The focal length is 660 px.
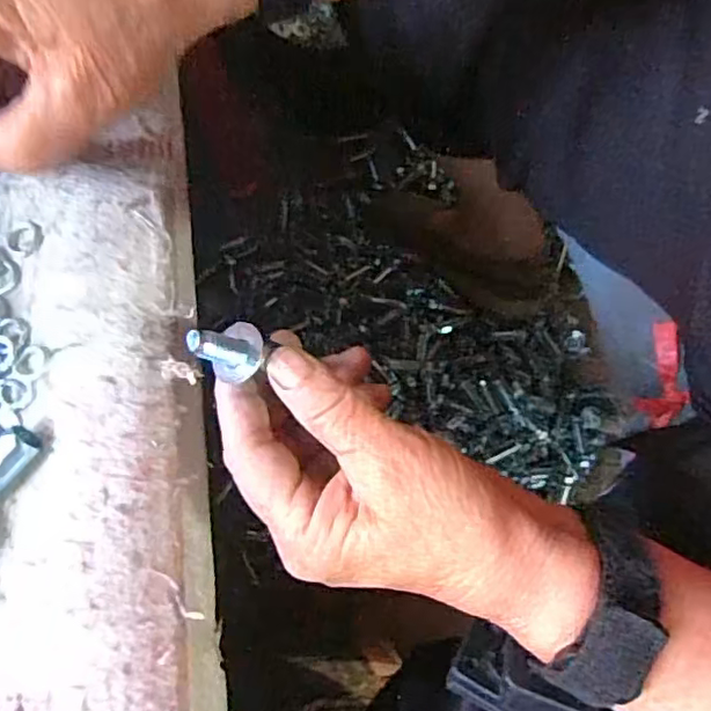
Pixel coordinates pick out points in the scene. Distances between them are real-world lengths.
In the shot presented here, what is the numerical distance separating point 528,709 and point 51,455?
19.6 centimetres

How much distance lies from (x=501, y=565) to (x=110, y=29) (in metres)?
0.208

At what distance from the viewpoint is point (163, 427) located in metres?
0.244

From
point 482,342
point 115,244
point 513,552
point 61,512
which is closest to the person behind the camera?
point 513,552

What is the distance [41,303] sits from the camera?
25.8 cm

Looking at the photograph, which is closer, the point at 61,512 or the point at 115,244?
the point at 61,512

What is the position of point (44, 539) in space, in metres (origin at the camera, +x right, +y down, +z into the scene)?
(-0.109, 0.065, 0.231)

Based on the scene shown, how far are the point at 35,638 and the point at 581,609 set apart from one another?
183 millimetres

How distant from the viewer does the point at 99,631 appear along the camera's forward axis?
22.0 cm

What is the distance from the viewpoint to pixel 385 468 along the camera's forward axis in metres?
0.205

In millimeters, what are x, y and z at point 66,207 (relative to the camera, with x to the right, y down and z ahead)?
(-115, -57, 266)

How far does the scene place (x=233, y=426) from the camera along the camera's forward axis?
223 millimetres

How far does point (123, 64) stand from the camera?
0.217 m

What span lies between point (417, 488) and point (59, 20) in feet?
0.587

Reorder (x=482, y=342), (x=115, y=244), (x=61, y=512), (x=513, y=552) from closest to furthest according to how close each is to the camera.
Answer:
(x=513, y=552) < (x=61, y=512) < (x=115, y=244) < (x=482, y=342)

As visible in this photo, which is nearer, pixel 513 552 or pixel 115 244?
pixel 513 552

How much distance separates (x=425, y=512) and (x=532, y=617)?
51 mm

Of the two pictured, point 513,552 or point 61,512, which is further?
point 61,512

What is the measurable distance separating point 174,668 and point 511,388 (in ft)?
1.550

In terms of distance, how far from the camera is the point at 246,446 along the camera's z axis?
221 millimetres

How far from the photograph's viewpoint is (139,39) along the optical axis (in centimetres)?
21.6

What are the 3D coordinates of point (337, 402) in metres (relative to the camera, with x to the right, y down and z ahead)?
(-0.006, 0.016, 0.217)

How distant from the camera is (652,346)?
1.370 ft
